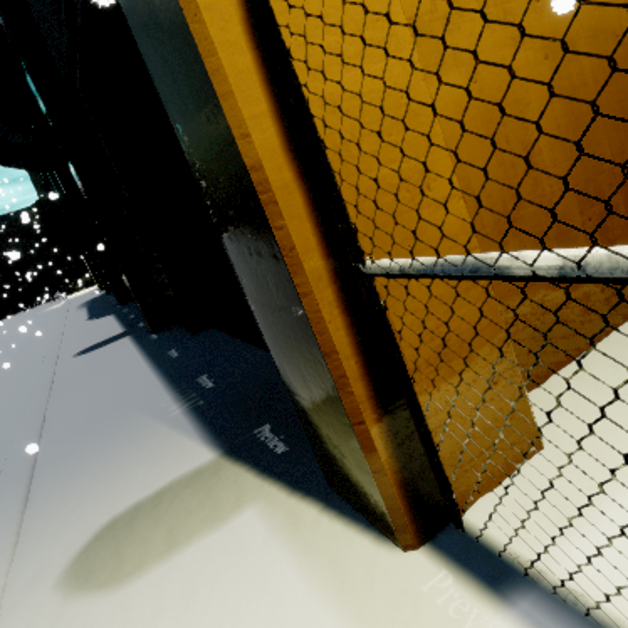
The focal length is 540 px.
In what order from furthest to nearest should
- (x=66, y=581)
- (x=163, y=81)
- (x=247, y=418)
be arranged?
(x=247, y=418), (x=66, y=581), (x=163, y=81)

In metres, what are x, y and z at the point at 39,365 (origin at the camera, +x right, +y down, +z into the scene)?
(-6.97, 1.26, 15.25)

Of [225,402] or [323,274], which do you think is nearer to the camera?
[323,274]

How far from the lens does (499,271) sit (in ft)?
4.88

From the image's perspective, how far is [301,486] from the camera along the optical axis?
11.8 ft

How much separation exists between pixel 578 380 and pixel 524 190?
51.2 inches

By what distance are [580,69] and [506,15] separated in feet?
2.37

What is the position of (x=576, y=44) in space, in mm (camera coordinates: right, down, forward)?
(1833, -1883, 3416)

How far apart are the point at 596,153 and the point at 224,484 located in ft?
11.8

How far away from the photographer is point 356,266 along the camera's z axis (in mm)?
2306

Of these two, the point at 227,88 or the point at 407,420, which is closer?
the point at 227,88

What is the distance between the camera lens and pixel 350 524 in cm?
301

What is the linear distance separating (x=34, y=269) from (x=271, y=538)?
7872cm

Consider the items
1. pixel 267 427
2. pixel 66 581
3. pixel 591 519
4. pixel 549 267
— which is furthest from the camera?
pixel 267 427

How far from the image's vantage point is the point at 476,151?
10.4ft

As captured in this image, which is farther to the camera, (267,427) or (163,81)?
(267,427)

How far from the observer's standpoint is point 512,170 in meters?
3.28

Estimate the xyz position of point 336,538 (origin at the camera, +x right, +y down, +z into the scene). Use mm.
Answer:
(141, 1181, 2948)

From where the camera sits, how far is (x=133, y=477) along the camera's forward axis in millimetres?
4885

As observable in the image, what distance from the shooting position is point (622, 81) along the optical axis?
361 centimetres

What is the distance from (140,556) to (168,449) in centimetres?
161

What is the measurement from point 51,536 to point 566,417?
385 cm

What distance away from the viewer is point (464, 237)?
2.57 meters
